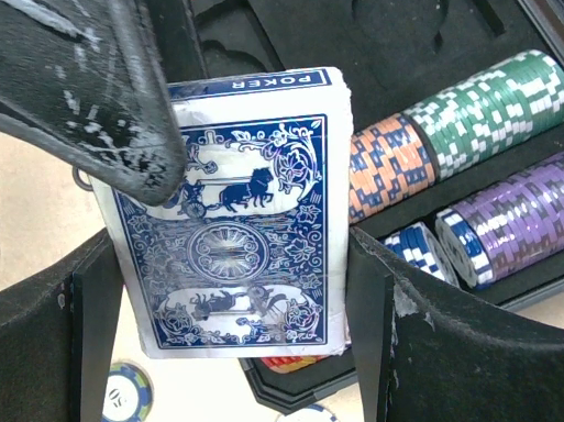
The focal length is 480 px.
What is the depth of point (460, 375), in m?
0.066
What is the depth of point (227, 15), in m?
0.275
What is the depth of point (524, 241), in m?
0.204
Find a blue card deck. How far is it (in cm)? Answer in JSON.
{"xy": [231, 255], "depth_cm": 12.8}
